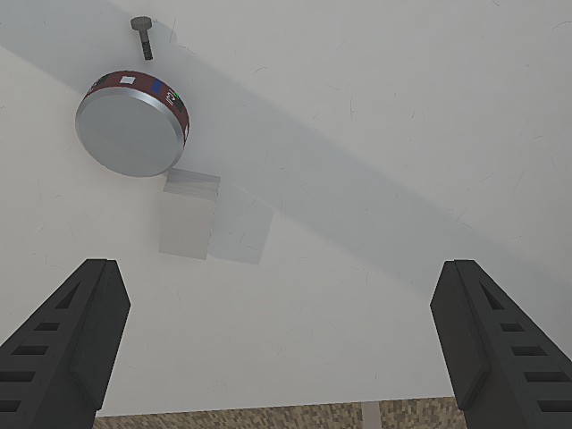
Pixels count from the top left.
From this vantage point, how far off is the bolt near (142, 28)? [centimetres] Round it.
Maybe 34 cm.
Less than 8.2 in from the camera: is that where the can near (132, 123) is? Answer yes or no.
no
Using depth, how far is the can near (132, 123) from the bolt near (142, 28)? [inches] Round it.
Straight line: 3 in.
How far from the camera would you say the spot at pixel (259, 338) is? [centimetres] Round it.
The spot at pixel (259, 338) sits about 64 cm away.
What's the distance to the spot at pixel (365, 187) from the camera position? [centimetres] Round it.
Depth: 46 cm.
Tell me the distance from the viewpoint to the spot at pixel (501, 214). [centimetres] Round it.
It's 48 cm away.
